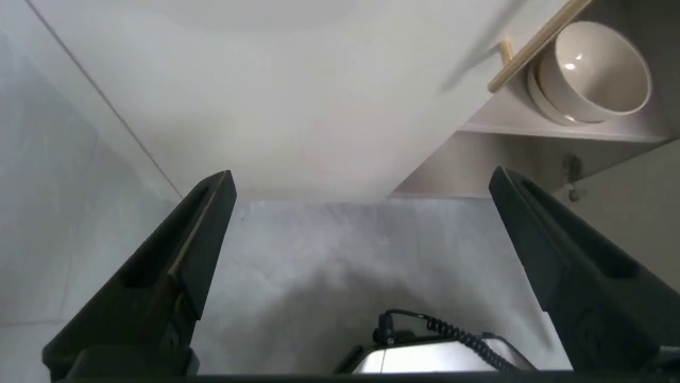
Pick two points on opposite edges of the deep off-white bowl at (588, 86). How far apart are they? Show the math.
Physical size: about 14.1 cm
Opposite edges: (568, 114), (625, 38)
Size in pixels = sqrt((625 - 568)^2 + (114 - 38)^2) = 95 px
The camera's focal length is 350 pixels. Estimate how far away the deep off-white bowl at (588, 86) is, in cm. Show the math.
Depth = focal length * physical size / size in pixels = 350 * 14.1 / 95 = 51.9 cm
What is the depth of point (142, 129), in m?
0.368
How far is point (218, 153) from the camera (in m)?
0.449
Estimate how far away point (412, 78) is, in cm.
31.3
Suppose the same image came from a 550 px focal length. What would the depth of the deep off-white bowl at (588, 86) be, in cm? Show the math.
Depth = focal length * physical size / size in pixels = 550 * 14.1 / 95 = 81.6 cm
